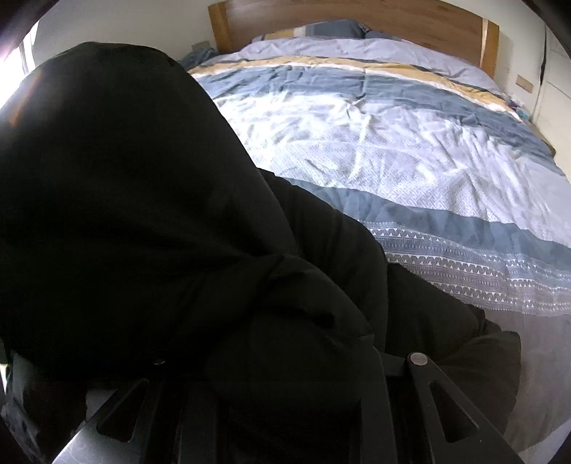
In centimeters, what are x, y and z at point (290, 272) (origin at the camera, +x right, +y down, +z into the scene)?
(0.2, 1.5, 8.2)

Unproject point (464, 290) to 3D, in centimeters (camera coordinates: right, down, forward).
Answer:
(15.6, 4.8, 14.3)

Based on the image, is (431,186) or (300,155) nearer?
(431,186)

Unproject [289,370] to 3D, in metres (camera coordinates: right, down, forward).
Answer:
(0.001, 0.043, 0.060)

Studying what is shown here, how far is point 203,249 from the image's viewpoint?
0.075m

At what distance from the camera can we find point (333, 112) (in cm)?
35.6

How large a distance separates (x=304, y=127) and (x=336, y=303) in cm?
31.5

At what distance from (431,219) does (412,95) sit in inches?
17.84

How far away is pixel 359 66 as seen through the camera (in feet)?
2.103

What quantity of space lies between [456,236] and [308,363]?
20.5 cm

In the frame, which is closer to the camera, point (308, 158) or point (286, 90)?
point (308, 158)

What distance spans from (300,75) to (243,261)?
2.226ft

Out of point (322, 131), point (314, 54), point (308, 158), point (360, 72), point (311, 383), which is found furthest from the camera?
point (314, 54)

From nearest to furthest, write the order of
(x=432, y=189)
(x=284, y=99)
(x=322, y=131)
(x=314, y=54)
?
(x=432, y=189), (x=322, y=131), (x=284, y=99), (x=314, y=54)

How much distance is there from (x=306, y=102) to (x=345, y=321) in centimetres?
44.4

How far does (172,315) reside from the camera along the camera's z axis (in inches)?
2.52

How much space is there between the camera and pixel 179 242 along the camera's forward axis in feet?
0.232

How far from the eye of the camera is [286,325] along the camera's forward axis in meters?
0.072

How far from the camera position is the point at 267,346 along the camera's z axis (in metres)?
0.066

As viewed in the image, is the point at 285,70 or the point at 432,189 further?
the point at 285,70

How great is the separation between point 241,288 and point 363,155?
25.5cm

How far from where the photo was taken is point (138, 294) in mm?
60

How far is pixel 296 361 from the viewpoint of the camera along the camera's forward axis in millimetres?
62
